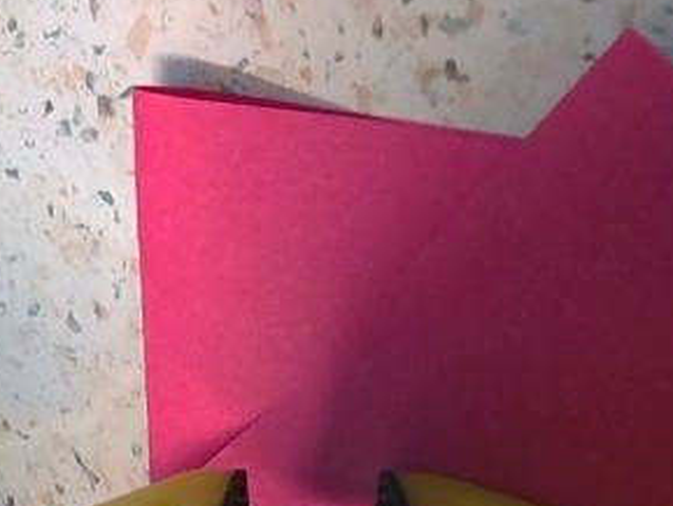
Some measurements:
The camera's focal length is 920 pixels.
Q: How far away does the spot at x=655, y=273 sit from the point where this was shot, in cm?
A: Around 7.2cm.
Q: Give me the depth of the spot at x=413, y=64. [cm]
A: Looks like 8.2cm.
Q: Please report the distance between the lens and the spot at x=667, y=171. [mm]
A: I'd say 69mm.
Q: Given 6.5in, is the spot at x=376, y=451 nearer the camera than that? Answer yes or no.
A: yes
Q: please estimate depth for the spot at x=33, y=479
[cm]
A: It's 14.4cm away.
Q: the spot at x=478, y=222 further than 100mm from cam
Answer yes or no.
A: no
